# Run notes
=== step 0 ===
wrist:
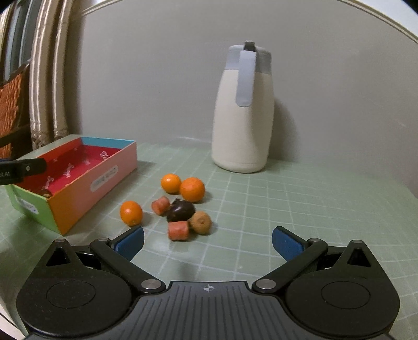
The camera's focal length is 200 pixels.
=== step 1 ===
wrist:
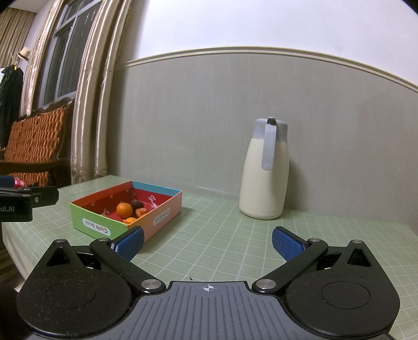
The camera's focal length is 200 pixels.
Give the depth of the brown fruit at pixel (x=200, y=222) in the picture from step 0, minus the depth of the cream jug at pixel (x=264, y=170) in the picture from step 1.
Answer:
-9.7 in
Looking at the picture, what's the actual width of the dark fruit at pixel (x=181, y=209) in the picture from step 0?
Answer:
1.1 in
